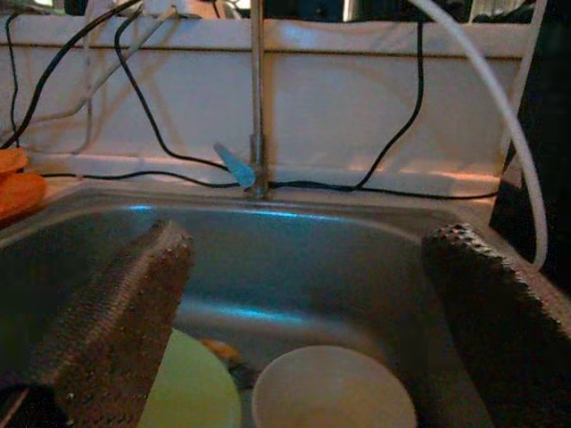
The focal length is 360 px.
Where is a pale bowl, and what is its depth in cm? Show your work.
Location: (333, 390)
Opposite edges: (254, 386), (403, 386)
Apparent span = 403 − 254 = 149 px
Real span ≈ 16.2 cm
Depth = focal length × real span ÷ apparent span = 360 × 16.2 ÷ 149 = 39.1 cm
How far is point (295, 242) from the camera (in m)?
0.483
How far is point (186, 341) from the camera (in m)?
0.466
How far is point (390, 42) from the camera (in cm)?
45.2
